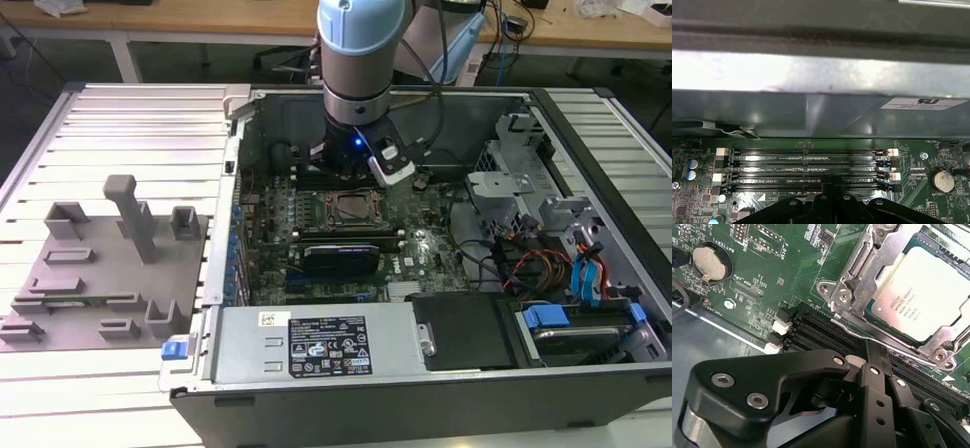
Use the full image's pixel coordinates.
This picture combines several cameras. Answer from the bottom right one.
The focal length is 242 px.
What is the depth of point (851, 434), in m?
0.081
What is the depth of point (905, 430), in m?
0.097
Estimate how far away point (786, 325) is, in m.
0.149
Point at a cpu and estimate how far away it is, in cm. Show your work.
Pixel: (924, 290)
Edges: (898, 329), (947, 263)
Apparent size = √((947 − 898)² + (329 − 263)²) = 82 px
Actual size ≈ 4.4 cm
Depth = focal length × actual size ÷ apparent size = 242 × 4.4 ÷ 82 = 13.0 cm
